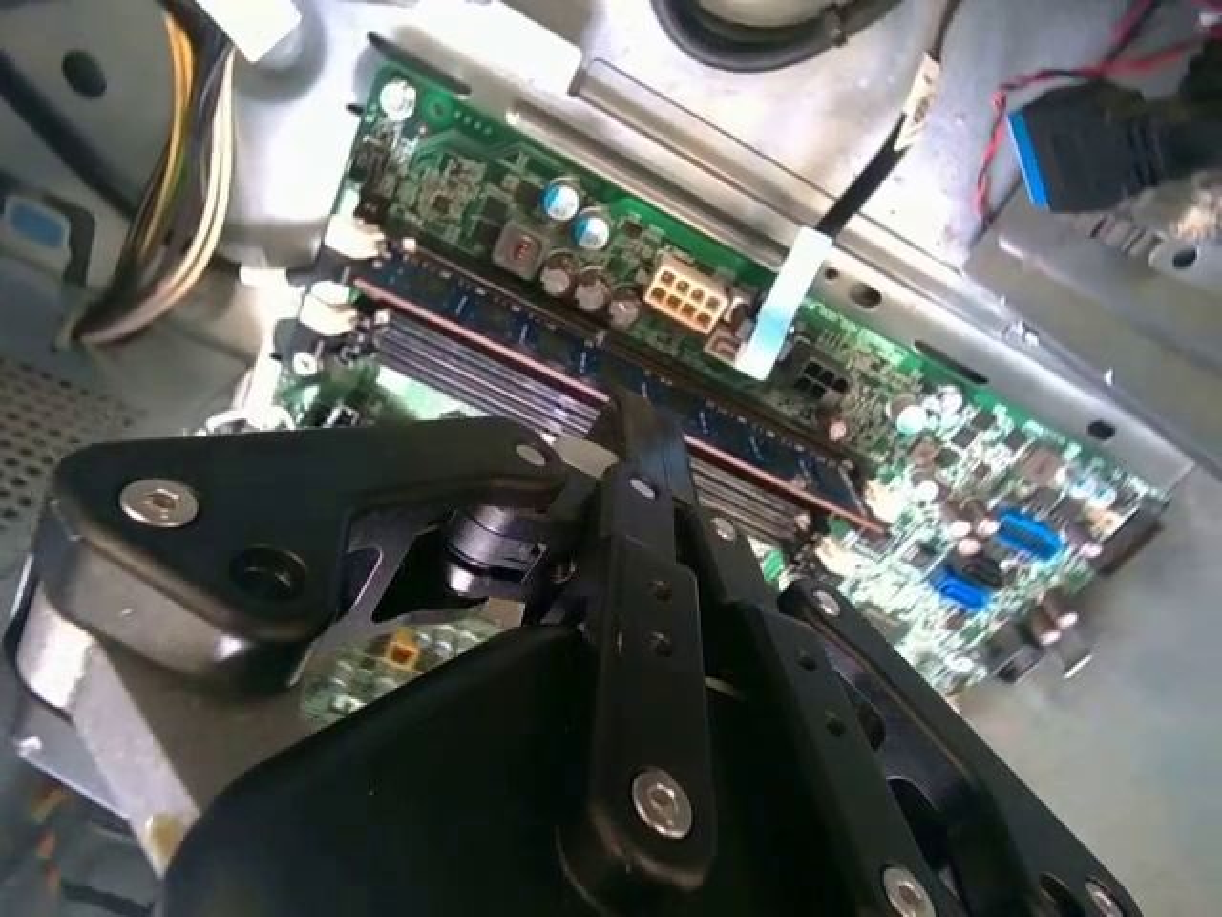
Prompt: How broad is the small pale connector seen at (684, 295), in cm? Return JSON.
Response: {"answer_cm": 1.3}

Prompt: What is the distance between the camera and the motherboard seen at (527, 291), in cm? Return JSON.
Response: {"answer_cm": 18.6}

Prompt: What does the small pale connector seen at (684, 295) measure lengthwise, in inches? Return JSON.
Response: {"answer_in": 0.8}

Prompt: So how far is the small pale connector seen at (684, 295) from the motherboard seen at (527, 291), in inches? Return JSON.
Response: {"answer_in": 1.5}

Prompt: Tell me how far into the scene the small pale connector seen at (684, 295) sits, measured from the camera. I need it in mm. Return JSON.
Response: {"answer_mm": 180}

